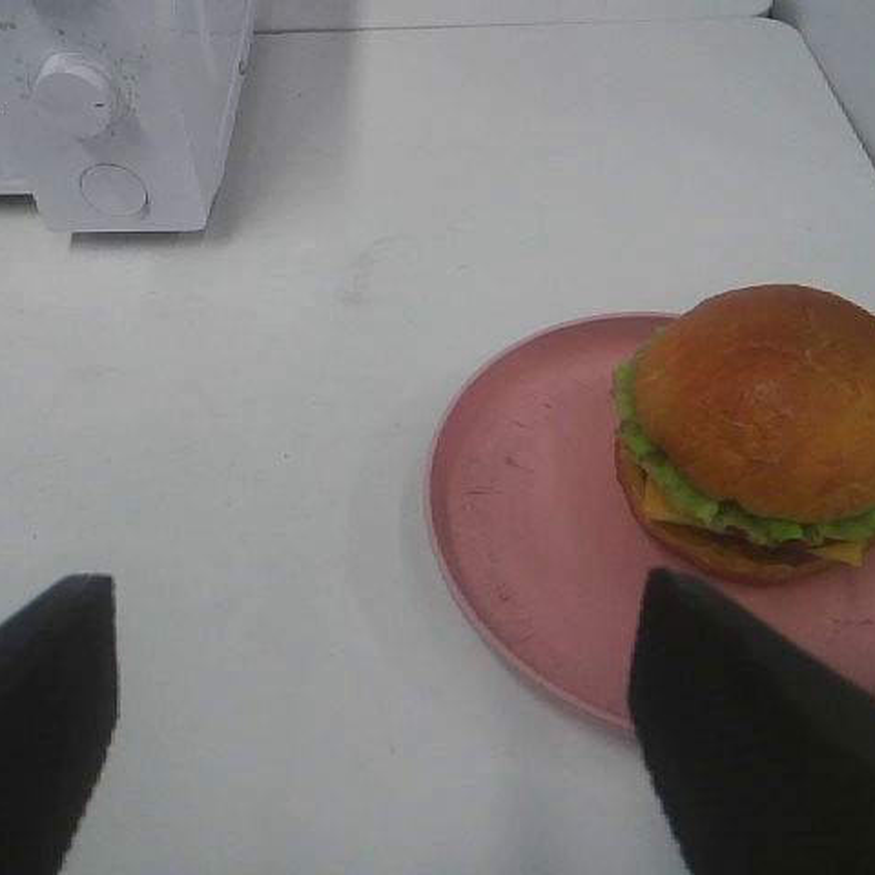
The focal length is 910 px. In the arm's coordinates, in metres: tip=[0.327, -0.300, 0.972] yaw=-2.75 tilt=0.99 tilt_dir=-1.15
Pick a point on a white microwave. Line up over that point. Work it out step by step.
White microwave: at (146, 110)
Spot straight below the gripper: below the image
Offset right in the image ≈ -0.114 m
Offset up in the image ≈ 0.341 m
Image right, in the arm's axes = (cos(yaw), sin(yaw)) = (cos(-2.75), sin(-2.75)) = (-0.924, -0.382)
Image up, in the arm's axes = (-sin(yaw), cos(yaw)) = (0.382, -0.924)
Move = offset right × image right + offset up × image up = -0.114 × (-0.924, -0.382) + 0.341 × (0.382, -0.924) = (0.236, -0.272) m
Target = tip + move = (0.327, -0.300) + (0.236, -0.272) = (0.563, -0.572) m
Distance to move = √(0.236² + (-0.272)²) = 0.360 m
Lined up before moving (within 0.02 m)? 0.360 ≥ 0.02, so no
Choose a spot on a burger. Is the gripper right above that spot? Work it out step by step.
Burger: at (775, 429)
Spot straight below the gripper: below the image
Offset right in the image ≈ 0.133 m
Offset up in the image ≈ 0.127 m
Image right, in the arm's axes = (cos(yaw), sin(yaw)) = (cos(-2.75), sin(-2.75)) = (-0.924, -0.382)
Image up, in the arm's axes = (-sin(yaw), cos(yaw)) = (0.382, -0.924)
Move = offset right × image right + offset up × image up = 0.133 × (-0.924, -0.382) + 0.127 × (0.382, -0.924) = (-0.074, -0.168) m
Target = tip + move = (0.327, -0.300) + (-0.074, -0.168) = (0.253, -0.468) m
Distance to move = √((-0.074)² + (-0.168)²) = 0.184 m
Lined up (within 0.02 m)? 0.184 ≥ 0.02, so no
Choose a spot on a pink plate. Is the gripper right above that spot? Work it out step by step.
Pink plate: at (520, 529)
Spot straight below the gripper: below the image
Offset right in the image ≈ 0.059 m
Offset up in the image ≈ 0.140 m
Image right, in the arm's axes = (cos(yaw), sin(yaw)) = (cos(-2.75), sin(-2.75)) = (-0.924, -0.382)
Image up, in the arm's axes = (-sin(yaw), cos(yaw)) = (0.382, -0.924)
Move = offset right × image right + offset up × image up = 0.059 × (-0.924, -0.382) + 0.140 × (0.382, -0.924) = (-0.001, -0.152) m
Target = tip + move = (0.327, -0.300) + (-0.001, -0.152) = (0.326, -0.452) m
Distance to move = √((-0.001)² + (-0.152)²) = 0.152 m
Lined up (within 0.02 m)? 0.152 ≥ 0.02, so no
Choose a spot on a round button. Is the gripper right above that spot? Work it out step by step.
Round button: at (113, 192)
Spot straight below the gripper: below the image
Offset right in the image ≈ -0.143 m
Offset up in the image ≈ 0.340 m
Image right, in the arm's axes = (cos(yaw), sin(yaw)) = (cos(-2.75), sin(-2.75)) = (-0.924, -0.382)
Image up, in the arm's axes = (-sin(yaw), cos(yaw)) = (0.382, -0.924)
Move = offset right × image right + offset up × image up = -0.143 × (-0.924, -0.382) + 0.340 × (0.382, -0.924) = (0.262, -0.260) m
Target = tip + move = (0.327, -0.300) + (0.262, -0.260) = (0.589, -0.560) m
Distance to move = √(0.262² + (-0.260)²) = 0.369 m
Lined up (within 0.02 m)? 0.369 ≥ 0.02, so no
